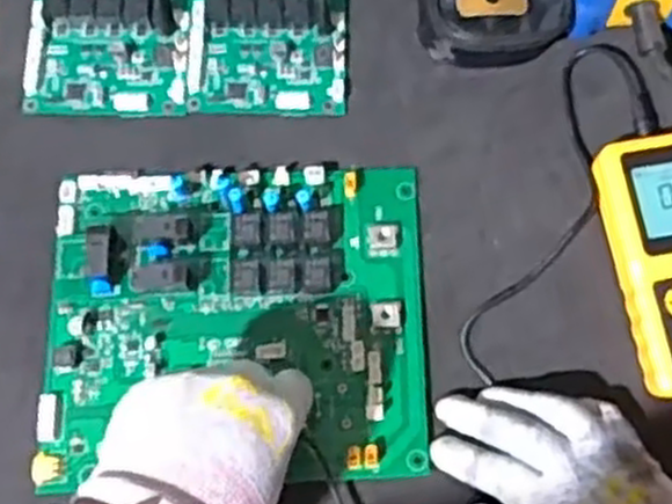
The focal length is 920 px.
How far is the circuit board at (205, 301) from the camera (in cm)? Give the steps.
Edges: (46, 334), (424, 334)
Actual size: about 20.4 cm
Size in pixels = 424 - 46 = 378 px
Depth = focal length * actual size / size in pixels = 920 * 20.4 / 378 = 49.7 cm
